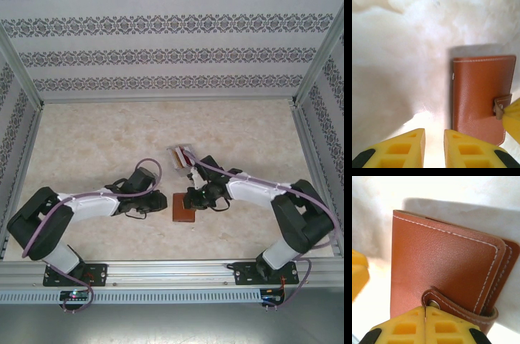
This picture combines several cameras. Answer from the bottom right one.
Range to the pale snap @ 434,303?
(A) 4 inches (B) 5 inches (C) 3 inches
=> (A) 4 inches
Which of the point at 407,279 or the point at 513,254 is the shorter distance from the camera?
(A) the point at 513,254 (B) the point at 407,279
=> (A) the point at 513,254
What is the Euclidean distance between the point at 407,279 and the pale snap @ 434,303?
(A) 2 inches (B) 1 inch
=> (B) 1 inch
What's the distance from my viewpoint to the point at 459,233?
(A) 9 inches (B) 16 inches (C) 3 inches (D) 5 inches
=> (C) 3 inches
